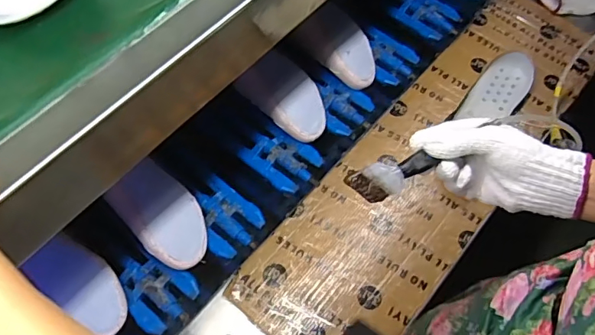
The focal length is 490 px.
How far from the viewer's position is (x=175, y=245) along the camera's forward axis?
2.352 feet

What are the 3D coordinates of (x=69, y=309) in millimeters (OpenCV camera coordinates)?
(-293, 183, 668)

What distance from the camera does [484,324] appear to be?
430 mm

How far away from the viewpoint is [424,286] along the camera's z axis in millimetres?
683

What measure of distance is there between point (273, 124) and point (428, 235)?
31.9 cm

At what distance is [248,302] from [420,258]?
248 mm

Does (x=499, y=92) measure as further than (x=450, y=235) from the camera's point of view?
Yes

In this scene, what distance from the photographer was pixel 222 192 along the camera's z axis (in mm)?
786

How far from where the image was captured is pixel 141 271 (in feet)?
2.396

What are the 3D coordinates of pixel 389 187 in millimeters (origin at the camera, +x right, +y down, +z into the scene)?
(88, 19, 464)

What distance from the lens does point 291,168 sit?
0.800 meters

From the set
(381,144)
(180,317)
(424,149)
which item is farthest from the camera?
(381,144)

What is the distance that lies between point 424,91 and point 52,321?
673 mm

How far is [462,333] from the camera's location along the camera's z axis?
1.505 ft

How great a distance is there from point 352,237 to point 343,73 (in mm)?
295

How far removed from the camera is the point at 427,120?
79.6 cm

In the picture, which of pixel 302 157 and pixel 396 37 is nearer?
pixel 302 157

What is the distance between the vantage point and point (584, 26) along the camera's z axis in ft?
2.829

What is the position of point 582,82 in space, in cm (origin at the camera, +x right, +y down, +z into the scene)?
(49.1, -14.6, 81.3)

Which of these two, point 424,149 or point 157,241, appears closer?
point 424,149

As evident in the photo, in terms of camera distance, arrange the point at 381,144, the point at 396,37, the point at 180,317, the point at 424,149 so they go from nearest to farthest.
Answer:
the point at 424,149 → the point at 180,317 → the point at 381,144 → the point at 396,37

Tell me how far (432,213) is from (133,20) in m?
0.490

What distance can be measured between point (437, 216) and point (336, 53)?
1.069 feet
